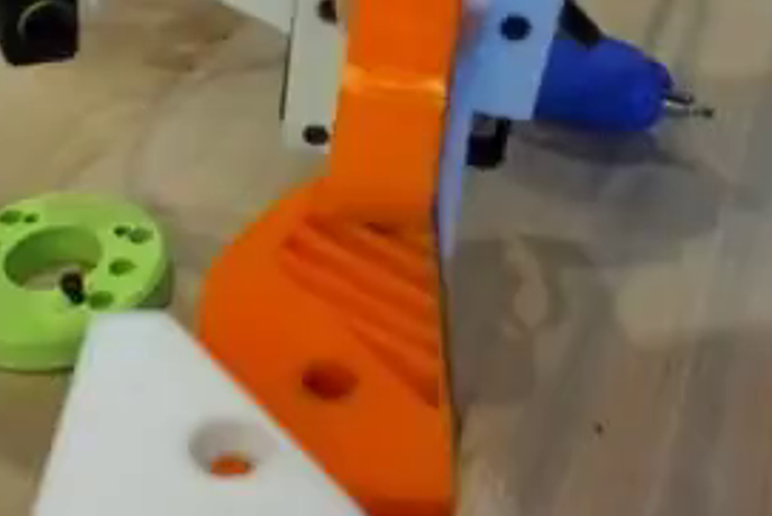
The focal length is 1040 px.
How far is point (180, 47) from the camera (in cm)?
57.8
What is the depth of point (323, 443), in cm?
14.2
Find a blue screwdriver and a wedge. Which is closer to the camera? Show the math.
Blue screwdriver: at (605, 95), depth ≈ 47.7 cm
Wedge: at (368, 317), depth ≈ 16.5 cm
Depths: 16.5 < 47.7
Answer: wedge
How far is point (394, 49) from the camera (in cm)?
18.8
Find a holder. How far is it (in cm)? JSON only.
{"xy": [38, 323], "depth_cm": 37.8}
